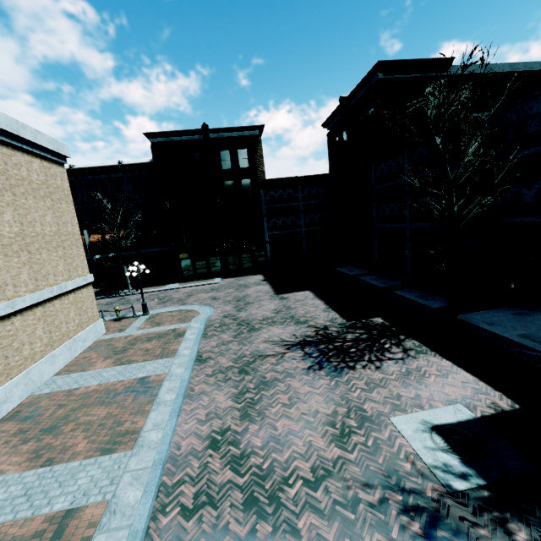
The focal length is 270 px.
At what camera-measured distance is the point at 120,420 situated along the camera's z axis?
8.03m

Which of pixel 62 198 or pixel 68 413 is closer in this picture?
pixel 68 413

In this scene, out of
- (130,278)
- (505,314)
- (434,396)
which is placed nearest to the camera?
(434,396)

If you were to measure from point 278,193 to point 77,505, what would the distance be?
87.9 ft

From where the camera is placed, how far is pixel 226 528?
4934 mm

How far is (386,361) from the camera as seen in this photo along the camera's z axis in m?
9.80

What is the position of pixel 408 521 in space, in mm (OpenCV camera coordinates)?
(2411, 4387, 4719)

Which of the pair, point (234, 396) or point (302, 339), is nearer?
point (234, 396)

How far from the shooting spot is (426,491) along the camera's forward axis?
204 inches

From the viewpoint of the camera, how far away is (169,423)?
7.60 meters

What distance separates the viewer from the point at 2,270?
966cm

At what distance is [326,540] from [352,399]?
3.79m

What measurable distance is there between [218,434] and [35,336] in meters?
8.94

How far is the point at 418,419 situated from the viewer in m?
6.95

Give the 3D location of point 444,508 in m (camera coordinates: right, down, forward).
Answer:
(3.13, 4.28, 4.87)

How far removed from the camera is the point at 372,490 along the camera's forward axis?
532 centimetres

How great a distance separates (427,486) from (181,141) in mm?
30181

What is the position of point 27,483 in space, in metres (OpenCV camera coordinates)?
(-5.55, 4.87, 6.18)

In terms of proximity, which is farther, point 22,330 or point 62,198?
point 62,198

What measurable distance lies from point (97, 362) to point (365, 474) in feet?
38.3

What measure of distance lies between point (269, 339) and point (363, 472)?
7.41m

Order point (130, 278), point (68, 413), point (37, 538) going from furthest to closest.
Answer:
1. point (130, 278)
2. point (68, 413)
3. point (37, 538)

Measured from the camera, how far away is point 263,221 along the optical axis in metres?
29.1
